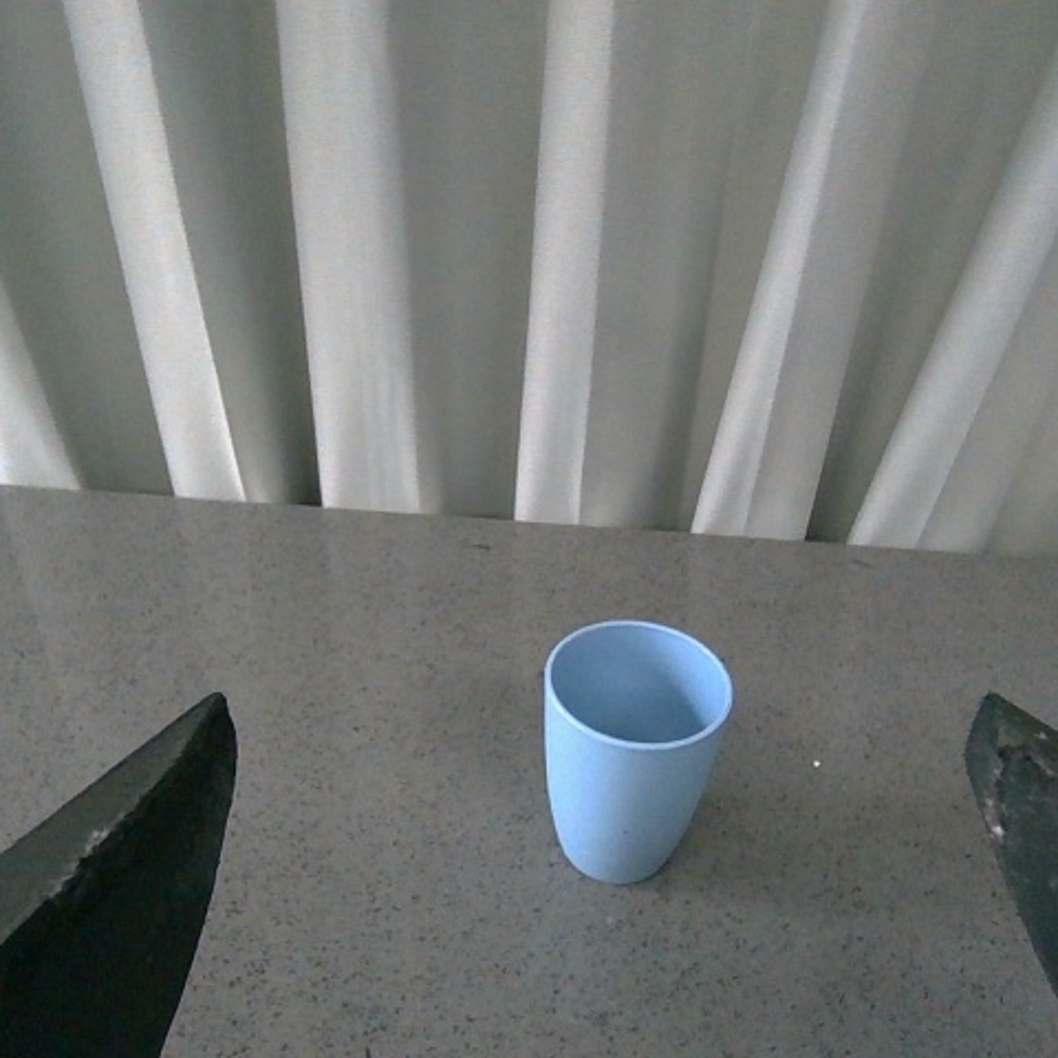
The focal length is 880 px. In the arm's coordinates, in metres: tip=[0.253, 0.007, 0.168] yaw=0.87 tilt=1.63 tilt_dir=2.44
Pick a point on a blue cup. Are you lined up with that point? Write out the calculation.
Blue cup: at (633, 748)
Spot straight below the gripper: below the image
Gap right in the image ≈ 0.042 m
Gap up in the image ≈ 0.182 m
Image right, in the arm's axes = (cos(yaw), sin(yaw)) = (cos(0.87), sin(0.87)) = (0.645, 0.764)
Image up, in the arm's axes = (-sin(yaw), cos(yaw)) = (-0.764, 0.645)
Move = gap right · image right + gap up · image up = 0.042 · (0.645, 0.764) + 0.182 · (-0.764, 0.645) = (-0.112, 0.149) m
Goal = tip + move = (0.253, 0.007) + (-0.112, 0.149) = (0.141, 0.156) m
Distance to move = √((-0.112)² + 0.149²) = 0.186 m
Lined up (within 0.02 m)? 0.186 ≥ 0.02, so no
